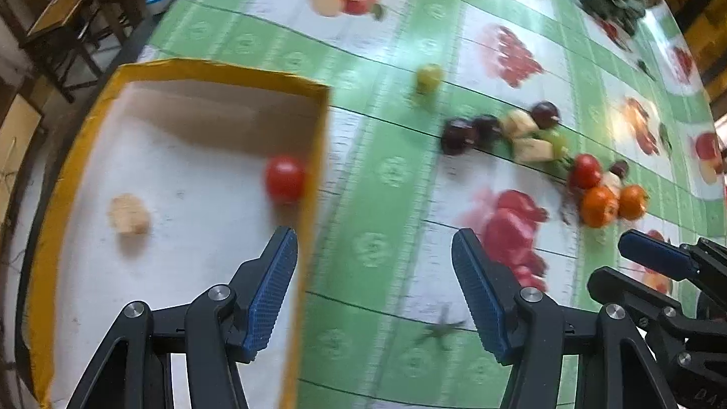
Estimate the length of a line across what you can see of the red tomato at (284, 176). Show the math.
True span ~ 3.2 cm
Endpoints: (284, 206), (285, 155)
Span in the image = sqrt((285 - 284)**2 + (206 - 155)**2) = 51 px
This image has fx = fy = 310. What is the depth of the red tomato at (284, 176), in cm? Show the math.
Depth = focal length * true span / span in the image = 310 * 3.2 / 51 = 19.5 cm
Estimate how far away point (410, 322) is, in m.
0.18
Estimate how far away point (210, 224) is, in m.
0.18
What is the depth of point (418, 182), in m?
0.22
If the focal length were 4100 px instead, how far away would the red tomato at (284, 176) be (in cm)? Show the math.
Depth = focal length * true span / span in the image = 4100 * 3.2 / 51 = 257.3 cm
